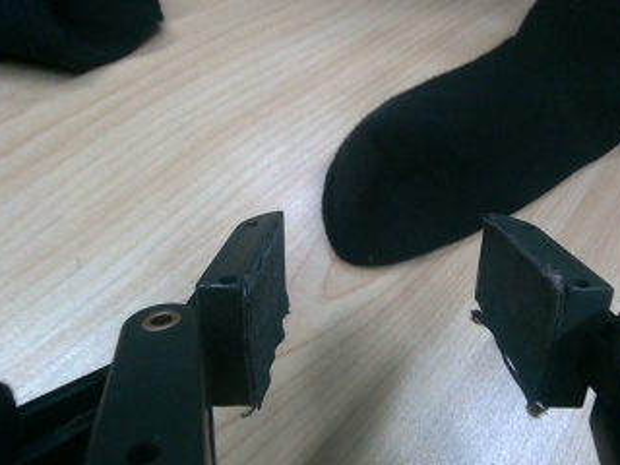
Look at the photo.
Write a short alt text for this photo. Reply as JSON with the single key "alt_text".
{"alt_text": "A robot gripper's open black jaws above a light wood-grain surface with dark fabric items lying on it"}
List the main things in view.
Black sock, another dark fabric item, gripper jaws, wood-grain surface
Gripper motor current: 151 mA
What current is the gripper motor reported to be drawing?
151 mA
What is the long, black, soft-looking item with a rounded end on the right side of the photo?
It is a black sock.
What distance is there between the flat sock @ (477, 146) and the spot at (260, 312)? Use centimetres.
~13.2 cm.
Is the flat sock @ (477, 146) less than 7.2 cm out from the lens? Answer yes or no.
No.
Estimate the camera's range to the spot at (260, 312). Use centimetres.
~8.0 cm.
